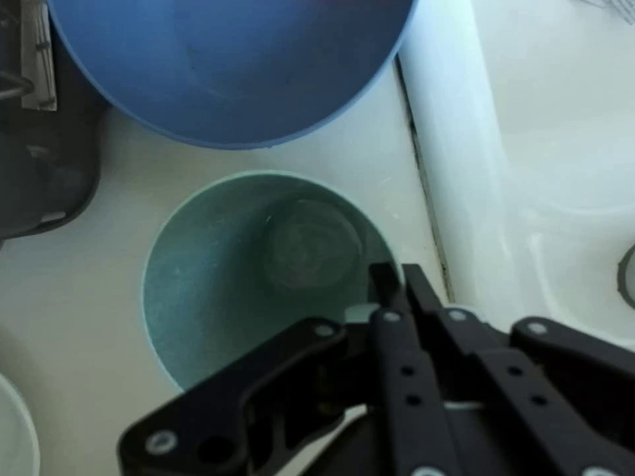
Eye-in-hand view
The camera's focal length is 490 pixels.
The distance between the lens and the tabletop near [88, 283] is 30.3 centimeters.
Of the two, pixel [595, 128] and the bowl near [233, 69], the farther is pixel [595, 128].
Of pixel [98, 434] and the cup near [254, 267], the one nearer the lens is the cup near [254, 267].
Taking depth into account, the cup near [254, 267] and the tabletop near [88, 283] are 12.0 centimeters apart.
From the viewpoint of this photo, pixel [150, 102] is 24.2 centimeters away.
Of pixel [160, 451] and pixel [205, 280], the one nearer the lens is pixel [160, 451].
